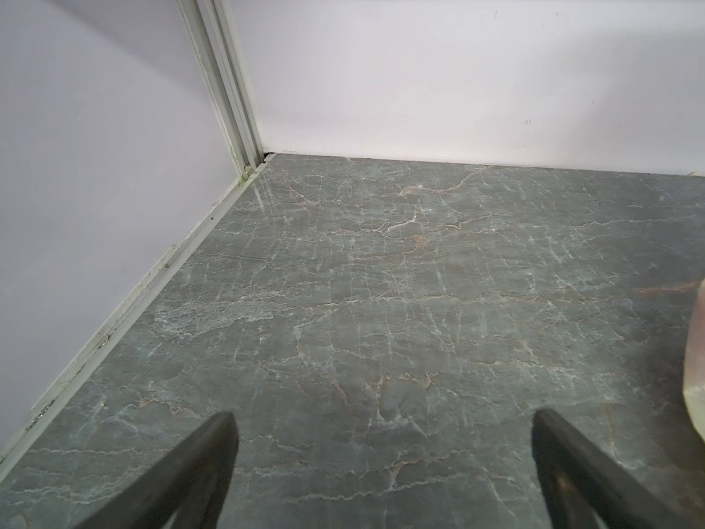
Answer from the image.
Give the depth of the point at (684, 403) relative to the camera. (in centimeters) 16.8
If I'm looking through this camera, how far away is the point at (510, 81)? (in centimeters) 34.1
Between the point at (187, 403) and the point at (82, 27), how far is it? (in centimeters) 30.4
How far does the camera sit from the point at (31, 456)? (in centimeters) 19.8
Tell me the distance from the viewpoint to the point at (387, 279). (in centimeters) 26.3
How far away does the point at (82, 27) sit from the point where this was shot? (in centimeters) 27.0
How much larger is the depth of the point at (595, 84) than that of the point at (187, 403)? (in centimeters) 11.3
